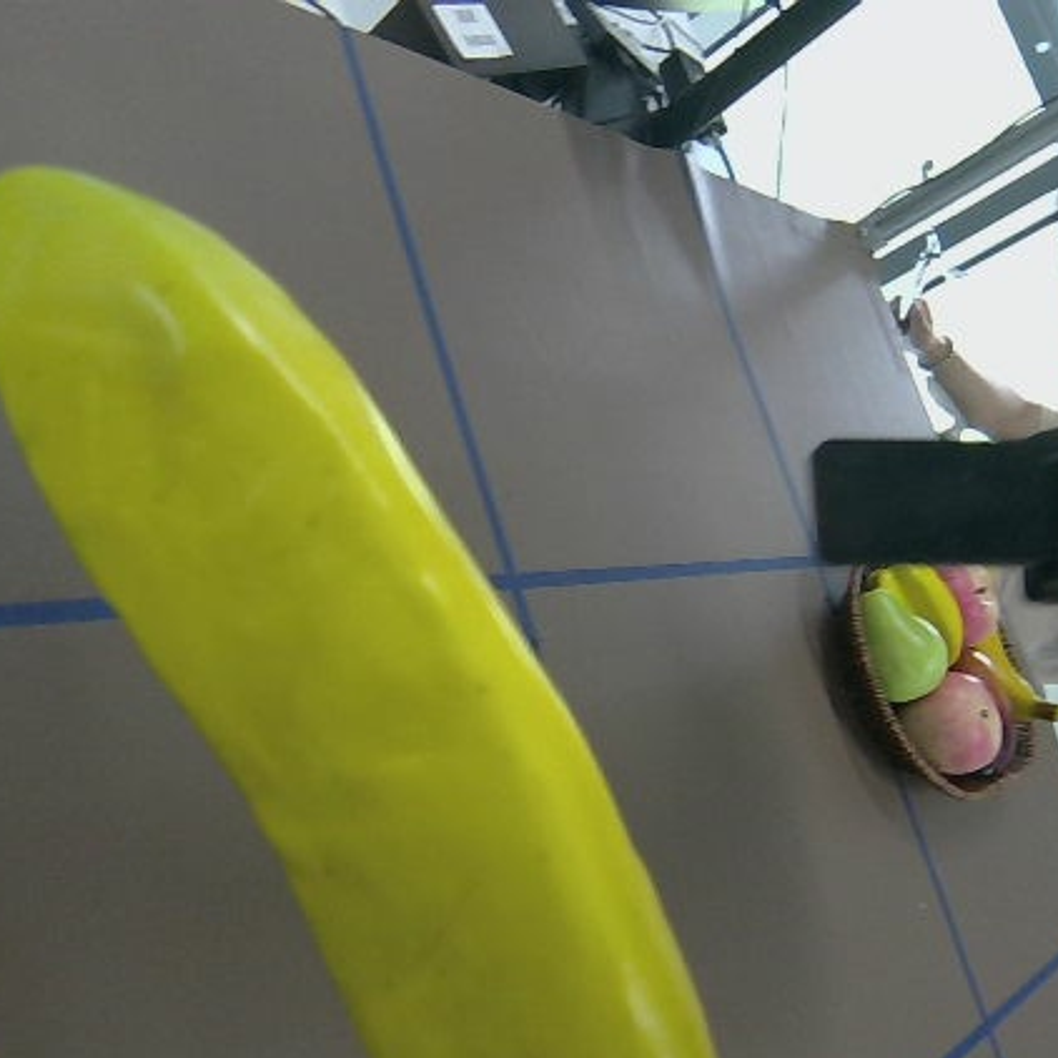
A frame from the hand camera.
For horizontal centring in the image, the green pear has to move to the left.
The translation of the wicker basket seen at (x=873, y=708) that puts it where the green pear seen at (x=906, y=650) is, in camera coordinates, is 0.7 inches to the right, 1.9 inches up and 0.8 inches back.
